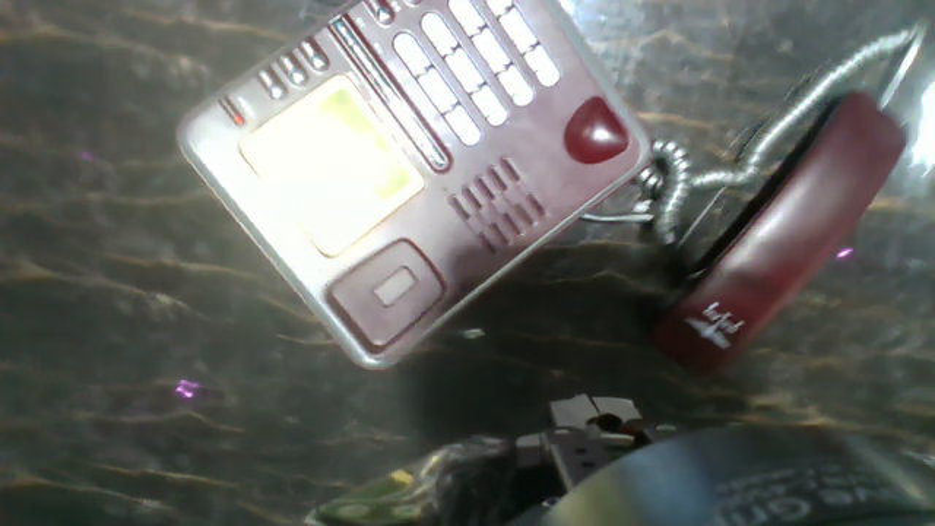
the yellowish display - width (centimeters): 7
